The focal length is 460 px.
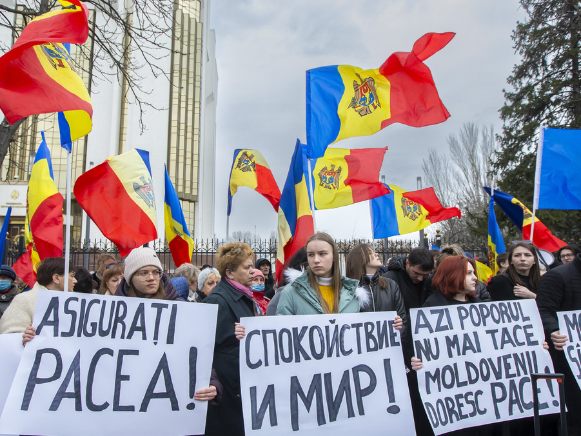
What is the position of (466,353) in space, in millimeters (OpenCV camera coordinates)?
(1385, 1069, 3682)

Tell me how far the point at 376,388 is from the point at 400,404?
0.19 meters

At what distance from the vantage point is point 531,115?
55.3ft

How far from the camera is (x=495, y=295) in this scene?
178 inches

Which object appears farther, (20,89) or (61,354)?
(20,89)

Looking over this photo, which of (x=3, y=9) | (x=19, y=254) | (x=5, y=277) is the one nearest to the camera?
(x=5, y=277)

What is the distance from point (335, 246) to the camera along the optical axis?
11.0ft

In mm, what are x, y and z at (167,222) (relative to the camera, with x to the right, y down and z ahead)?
(-1796, 61, 6716)

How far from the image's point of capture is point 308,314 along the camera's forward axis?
3.26m

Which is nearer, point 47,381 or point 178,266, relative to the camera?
point 47,381

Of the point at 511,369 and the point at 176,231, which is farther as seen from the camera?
the point at 176,231

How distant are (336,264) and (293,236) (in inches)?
96.9

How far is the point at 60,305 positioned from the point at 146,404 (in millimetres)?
830

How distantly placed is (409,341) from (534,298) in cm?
141

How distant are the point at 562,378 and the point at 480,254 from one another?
1155cm

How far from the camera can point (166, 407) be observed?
289 centimetres

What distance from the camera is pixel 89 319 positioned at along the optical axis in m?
2.94

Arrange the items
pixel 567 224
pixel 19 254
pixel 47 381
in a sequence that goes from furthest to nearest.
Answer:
pixel 567 224 → pixel 19 254 → pixel 47 381

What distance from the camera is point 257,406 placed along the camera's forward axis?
117 inches

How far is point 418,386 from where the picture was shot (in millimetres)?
3563

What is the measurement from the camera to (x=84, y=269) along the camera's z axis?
515cm

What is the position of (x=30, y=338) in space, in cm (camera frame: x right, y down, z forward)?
(-161, 74, 281)

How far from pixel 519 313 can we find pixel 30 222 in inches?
228
